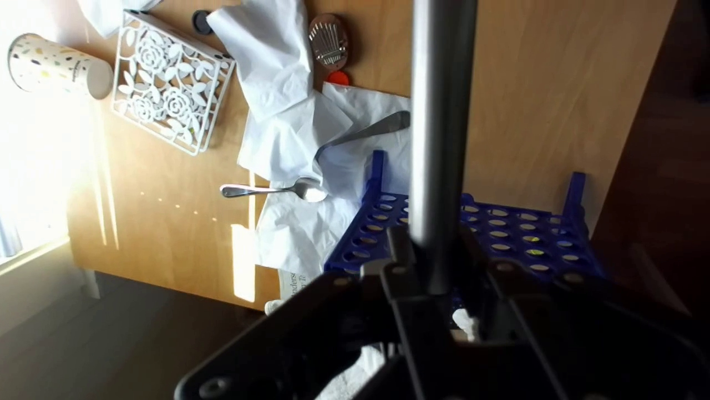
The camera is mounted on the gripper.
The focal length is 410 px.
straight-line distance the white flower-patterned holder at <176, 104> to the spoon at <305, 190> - 22.7 centimetres
